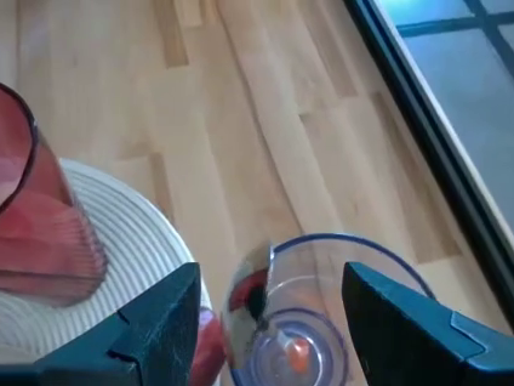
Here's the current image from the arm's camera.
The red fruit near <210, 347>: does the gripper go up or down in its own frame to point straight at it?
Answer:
down
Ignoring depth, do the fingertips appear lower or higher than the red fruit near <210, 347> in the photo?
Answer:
higher
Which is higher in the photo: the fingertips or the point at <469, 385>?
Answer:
the fingertips
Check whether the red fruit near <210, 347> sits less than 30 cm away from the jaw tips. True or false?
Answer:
true
